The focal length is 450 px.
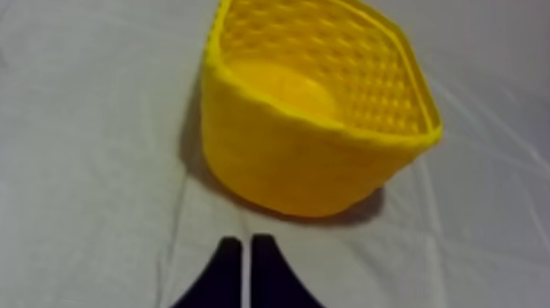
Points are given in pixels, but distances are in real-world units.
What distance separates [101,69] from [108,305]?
0.776 ft

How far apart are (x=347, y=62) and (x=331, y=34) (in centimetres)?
3.3

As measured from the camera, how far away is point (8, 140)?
1.004 feet

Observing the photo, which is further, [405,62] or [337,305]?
[405,62]

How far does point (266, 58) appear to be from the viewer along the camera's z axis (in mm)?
454

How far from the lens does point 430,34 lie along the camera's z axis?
2.139ft

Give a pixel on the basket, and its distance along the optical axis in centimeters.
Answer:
(313,126), 26.3 centimeters

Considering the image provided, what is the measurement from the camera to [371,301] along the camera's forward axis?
12.43 inches

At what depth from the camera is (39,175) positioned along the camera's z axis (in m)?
0.296

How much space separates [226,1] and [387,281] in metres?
0.248

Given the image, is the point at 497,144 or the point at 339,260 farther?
the point at 497,144

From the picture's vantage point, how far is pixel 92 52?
1.343 feet

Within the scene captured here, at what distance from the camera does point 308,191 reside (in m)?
0.316

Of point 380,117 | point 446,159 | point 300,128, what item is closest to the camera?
point 300,128

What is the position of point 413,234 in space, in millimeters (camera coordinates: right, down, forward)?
(124, 72, 380)

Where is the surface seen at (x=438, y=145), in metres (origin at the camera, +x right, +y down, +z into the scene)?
(0.190, -0.009, 0.493)

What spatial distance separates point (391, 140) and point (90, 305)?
8.55 inches

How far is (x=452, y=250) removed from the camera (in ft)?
1.251
